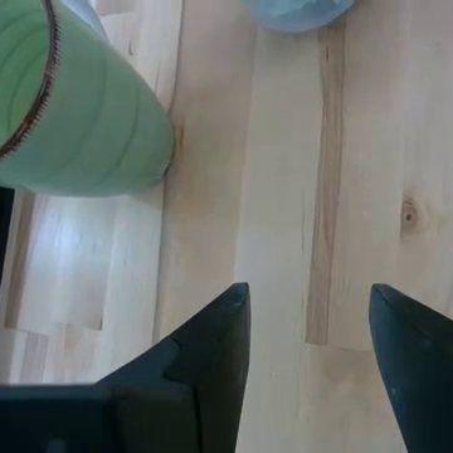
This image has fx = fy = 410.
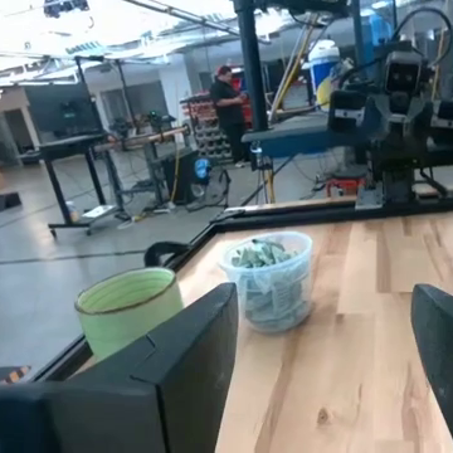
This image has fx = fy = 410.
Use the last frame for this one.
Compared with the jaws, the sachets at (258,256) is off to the left.
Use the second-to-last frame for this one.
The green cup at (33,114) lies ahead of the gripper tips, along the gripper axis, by 6.0 centimeters.
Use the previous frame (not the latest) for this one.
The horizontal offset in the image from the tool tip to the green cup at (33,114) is 10.1 centimeters left.
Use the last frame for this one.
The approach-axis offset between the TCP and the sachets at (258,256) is 26.4 centimeters.
